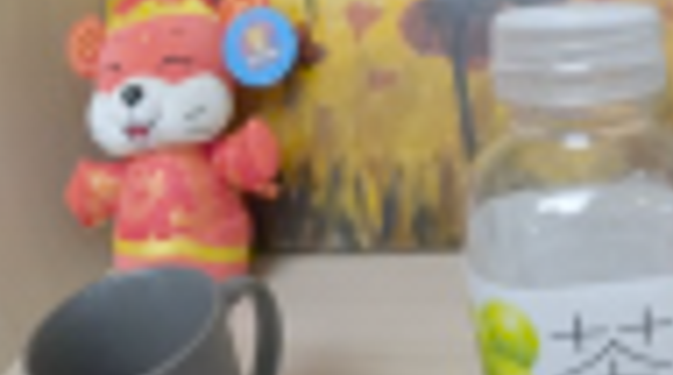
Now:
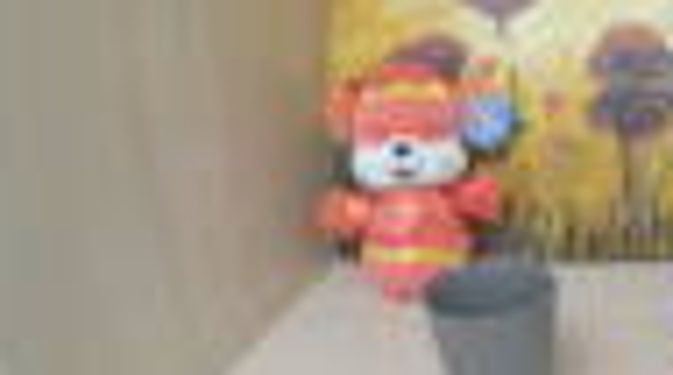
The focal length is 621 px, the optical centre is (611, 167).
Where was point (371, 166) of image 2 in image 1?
[103, 121]
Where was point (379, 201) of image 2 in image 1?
[126, 172]
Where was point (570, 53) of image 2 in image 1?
out of view
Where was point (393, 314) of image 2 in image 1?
hidden
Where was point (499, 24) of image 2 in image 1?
out of view
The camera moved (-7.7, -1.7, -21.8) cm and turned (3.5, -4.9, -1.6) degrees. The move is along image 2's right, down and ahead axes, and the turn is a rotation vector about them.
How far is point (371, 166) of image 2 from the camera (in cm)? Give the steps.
In image 1: (103, 121)
Lens distortion: too large to triangulate
Depth by eye ≈ 53.9 cm
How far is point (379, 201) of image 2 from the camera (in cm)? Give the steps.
In image 1: (126, 172)
Lens distortion: too large to triangulate
Depth by eye ≈ 56.9 cm
